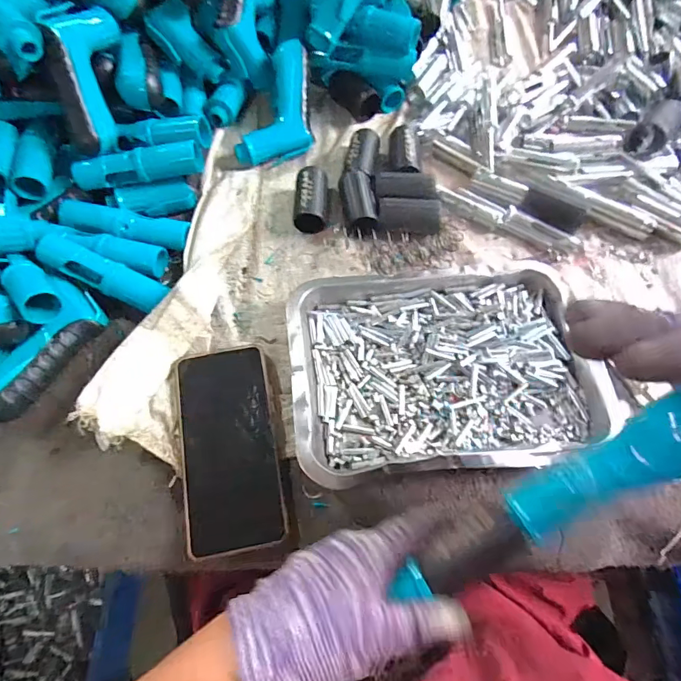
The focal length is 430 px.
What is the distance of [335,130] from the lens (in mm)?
504

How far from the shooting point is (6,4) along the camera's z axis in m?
0.36

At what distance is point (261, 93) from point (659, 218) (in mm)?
454

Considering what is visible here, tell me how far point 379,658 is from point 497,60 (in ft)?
2.13

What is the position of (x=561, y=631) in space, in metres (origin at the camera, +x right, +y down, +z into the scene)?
(0.206, 0.271, 0.398)

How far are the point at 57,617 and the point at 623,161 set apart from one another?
1023mm

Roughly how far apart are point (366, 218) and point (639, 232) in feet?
0.90

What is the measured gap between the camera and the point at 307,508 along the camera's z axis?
33.5 centimetres

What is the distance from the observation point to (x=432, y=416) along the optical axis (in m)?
0.36

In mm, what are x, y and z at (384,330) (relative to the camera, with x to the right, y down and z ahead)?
(39, -9, 385)

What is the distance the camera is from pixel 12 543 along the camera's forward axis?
12.91 inches

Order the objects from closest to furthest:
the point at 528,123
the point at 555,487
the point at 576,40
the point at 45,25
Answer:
the point at 555,487
the point at 45,25
the point at 528,123
the point at 576,40

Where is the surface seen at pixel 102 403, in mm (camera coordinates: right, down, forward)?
(-184, 49, 330)

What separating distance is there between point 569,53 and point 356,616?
66.8cm

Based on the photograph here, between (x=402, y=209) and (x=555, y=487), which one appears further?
(x=402, y=209)

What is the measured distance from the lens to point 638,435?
205 millimetres

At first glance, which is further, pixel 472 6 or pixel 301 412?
pixel 472 6

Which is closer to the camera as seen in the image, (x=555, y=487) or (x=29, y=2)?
(x=555, y=487)

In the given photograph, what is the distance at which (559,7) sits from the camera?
0.58 m

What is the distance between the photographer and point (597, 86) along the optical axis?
1.604 ft

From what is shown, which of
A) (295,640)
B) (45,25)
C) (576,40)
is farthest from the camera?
(576,40)

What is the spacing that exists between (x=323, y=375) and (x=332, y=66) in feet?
1.21

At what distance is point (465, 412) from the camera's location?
355 mm
